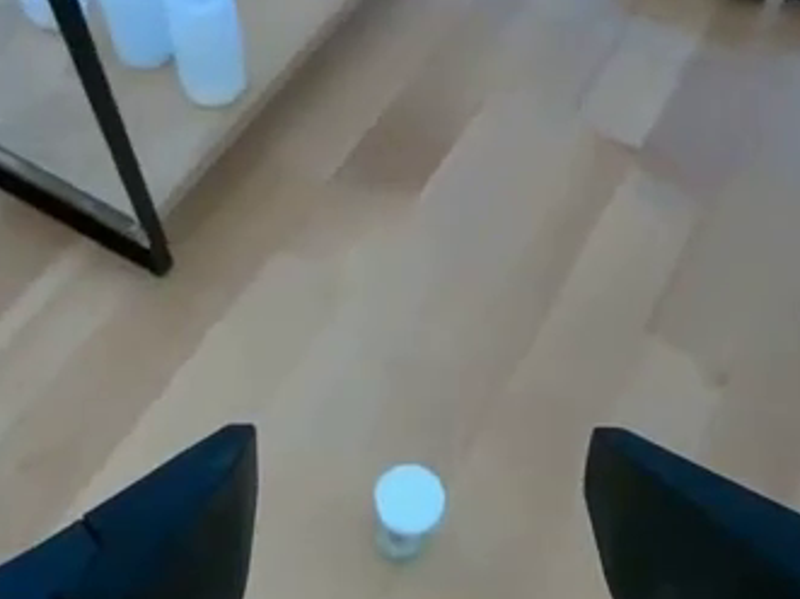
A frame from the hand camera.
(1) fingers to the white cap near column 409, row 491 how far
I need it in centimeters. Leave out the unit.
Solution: 19.2
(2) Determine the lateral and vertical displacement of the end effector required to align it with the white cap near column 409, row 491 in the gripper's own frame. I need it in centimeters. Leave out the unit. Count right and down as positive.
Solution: [1.2, 10.1]
